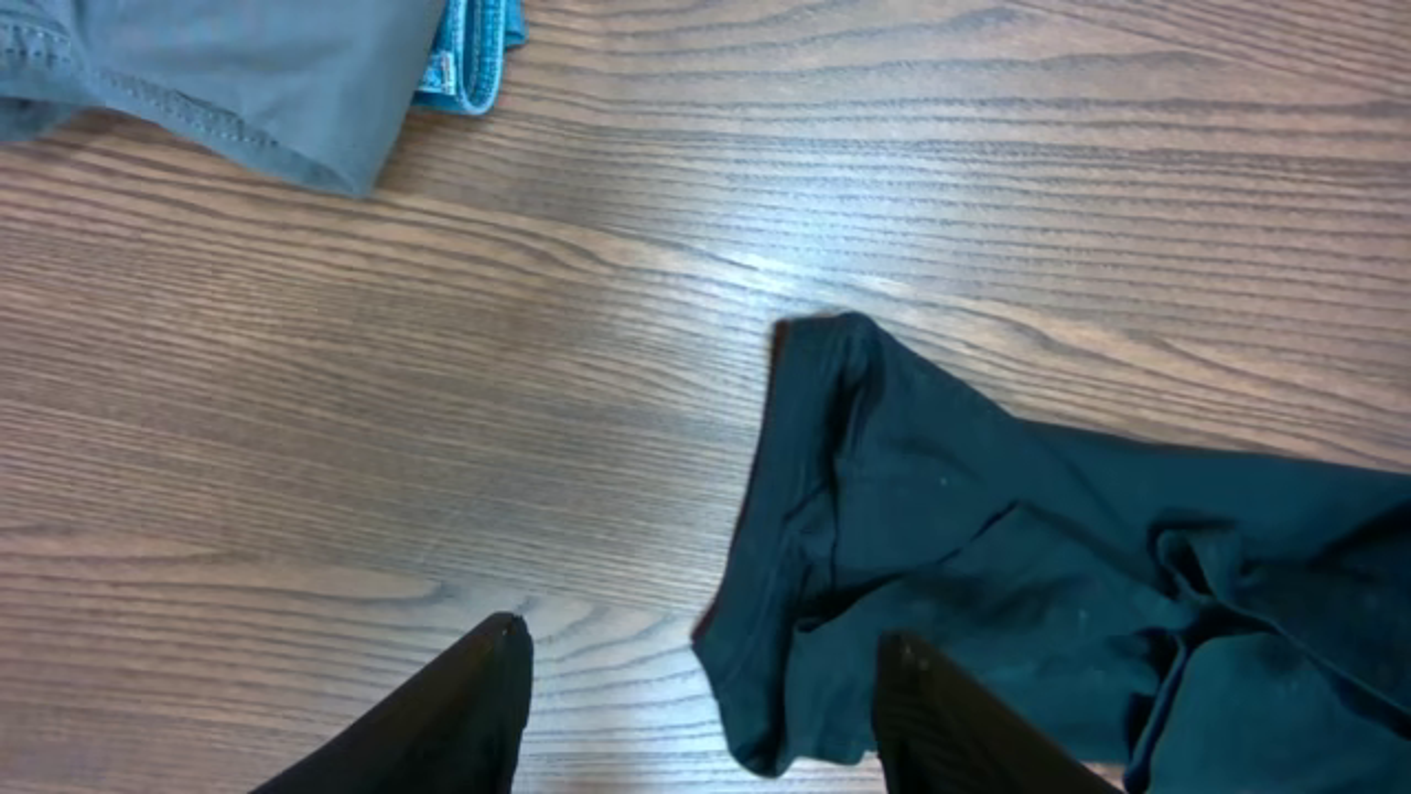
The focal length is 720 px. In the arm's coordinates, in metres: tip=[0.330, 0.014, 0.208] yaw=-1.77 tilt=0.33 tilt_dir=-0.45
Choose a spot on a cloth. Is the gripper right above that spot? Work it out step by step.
Cloth: at (1158, 587)
Spot straight below the gripper: (662, 408)
Error right in the image ≈ 0.230 m
Error up in the image ≈ -0.082 m
Image right, in the arm's axes = (cos(yaw), sin(yaw)) = (cos(-1.77), sin(-1.77)) = (-0.198, -0.980)
Image up, in the arm's axes = (-sin(yaw), cos(yaw)) = (0.980, -0.198)
Move = error right × image right + error up × image up = 0.230 × (-0.198, -0.980) + (-0.082) × (0.980, -0.198) = (-0.126, -0.209) m
Target = tip + move = (0.330, 0.014) + (-0.126, -0.209) = (0.204, -0.195) m
Length of the move = √((-0.126)² + (-0.209)²) = 0.244 m
Lined up (within 0.02 m)? 0.244 ≥ 0.02, so no
